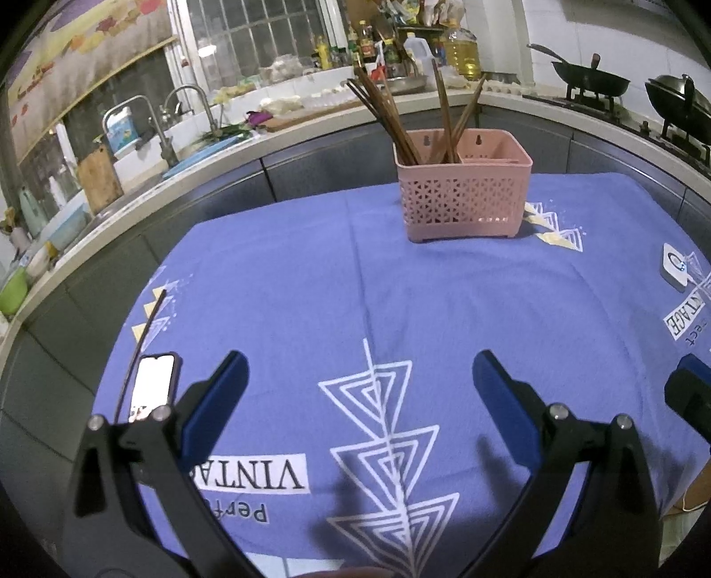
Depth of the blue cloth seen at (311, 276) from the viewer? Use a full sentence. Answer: In camera coordinates, the blue cloth seen at (311, 276) has a depth of 330 mm.
